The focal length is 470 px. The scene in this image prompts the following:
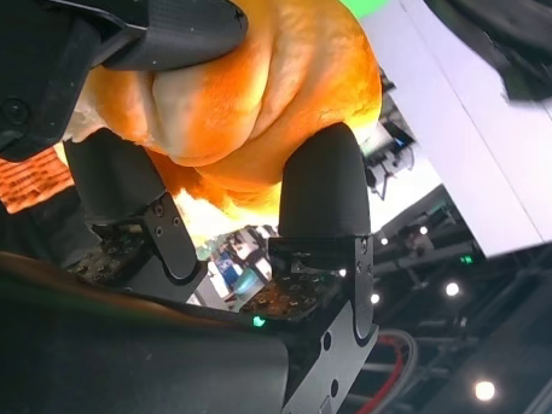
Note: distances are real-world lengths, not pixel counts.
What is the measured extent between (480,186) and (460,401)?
198.3 centimetres

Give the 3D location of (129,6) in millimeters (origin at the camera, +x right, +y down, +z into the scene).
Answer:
(-24, -33, 78)

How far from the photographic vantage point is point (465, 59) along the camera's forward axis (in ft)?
6.468

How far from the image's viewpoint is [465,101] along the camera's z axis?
207.4 cm

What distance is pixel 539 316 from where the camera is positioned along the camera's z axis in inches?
144.40

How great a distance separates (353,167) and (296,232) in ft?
0.074

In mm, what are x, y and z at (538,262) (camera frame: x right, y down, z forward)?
(2497, 529, 4388)

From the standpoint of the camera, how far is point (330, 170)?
11.9cm

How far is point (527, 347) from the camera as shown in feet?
11.288

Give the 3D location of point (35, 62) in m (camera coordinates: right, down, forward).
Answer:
(-0.034, -0.021, 0.067)

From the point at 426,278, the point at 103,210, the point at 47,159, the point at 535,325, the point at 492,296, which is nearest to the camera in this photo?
the point at 103,210

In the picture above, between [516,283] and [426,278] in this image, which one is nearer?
[516,283]

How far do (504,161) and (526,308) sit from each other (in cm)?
233.9

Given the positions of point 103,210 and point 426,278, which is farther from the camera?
point 426,278

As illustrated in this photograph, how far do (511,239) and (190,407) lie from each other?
255.0 centimetres

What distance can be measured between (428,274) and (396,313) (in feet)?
1.882

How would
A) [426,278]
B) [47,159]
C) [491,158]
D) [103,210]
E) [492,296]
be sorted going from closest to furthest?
[103,210], [47,159], [491,158], [492,296], [426,278]

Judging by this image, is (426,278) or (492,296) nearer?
(492,296)

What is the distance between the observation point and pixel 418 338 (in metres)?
4.626

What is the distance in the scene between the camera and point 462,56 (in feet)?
6.498

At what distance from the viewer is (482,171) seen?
7.226 feet

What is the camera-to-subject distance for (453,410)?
3.376m

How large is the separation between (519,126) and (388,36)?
729 mm
